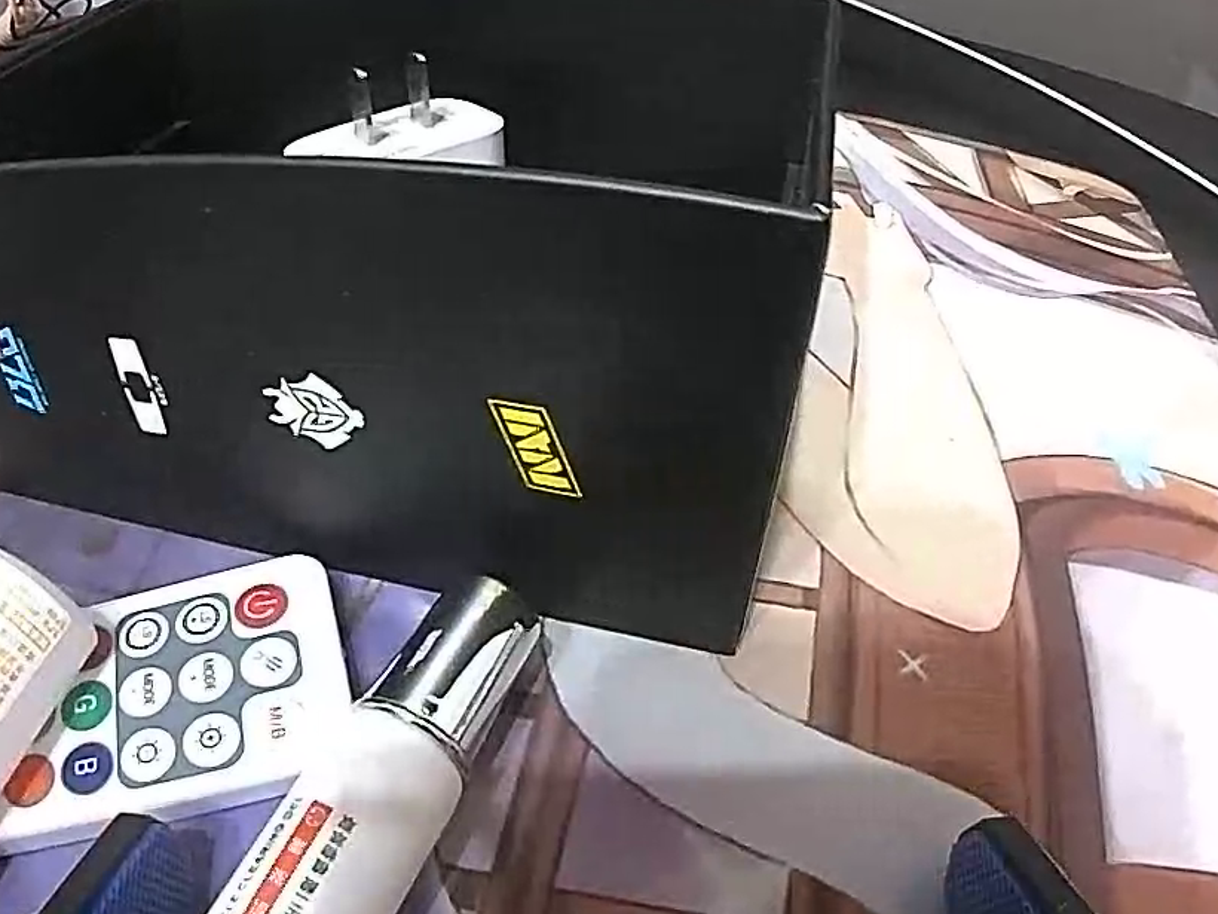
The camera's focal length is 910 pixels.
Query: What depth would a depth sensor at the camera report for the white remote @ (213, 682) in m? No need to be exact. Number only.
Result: 0.12
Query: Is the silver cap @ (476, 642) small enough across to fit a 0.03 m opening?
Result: Yes.
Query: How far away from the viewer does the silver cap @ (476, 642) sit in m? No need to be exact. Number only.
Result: 0.12
